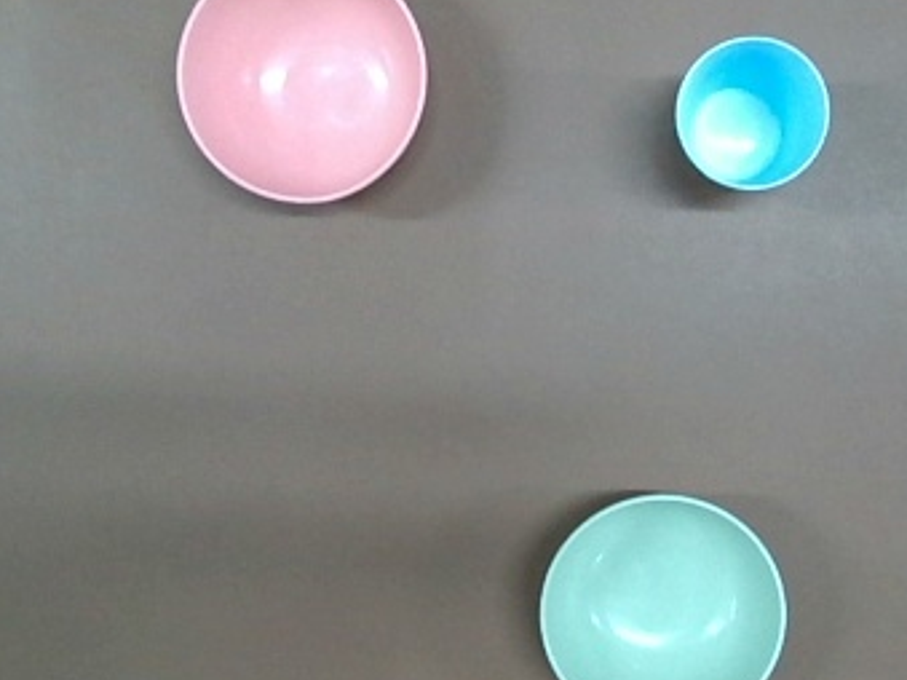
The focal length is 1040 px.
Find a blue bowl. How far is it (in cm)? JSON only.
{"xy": [753, 103], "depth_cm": 58.3}
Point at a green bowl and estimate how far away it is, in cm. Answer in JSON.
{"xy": [662, 592], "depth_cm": 61.2}
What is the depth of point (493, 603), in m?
0.62
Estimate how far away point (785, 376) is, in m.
0.61
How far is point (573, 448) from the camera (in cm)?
61.3
